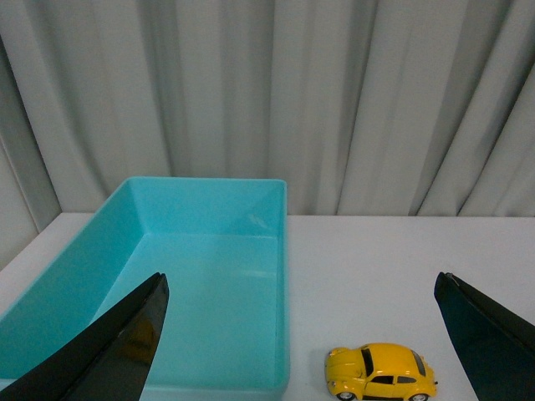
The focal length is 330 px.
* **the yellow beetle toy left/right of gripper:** right
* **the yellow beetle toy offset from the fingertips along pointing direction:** 11 centimeters
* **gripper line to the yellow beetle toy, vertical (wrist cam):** down 22 centimeters
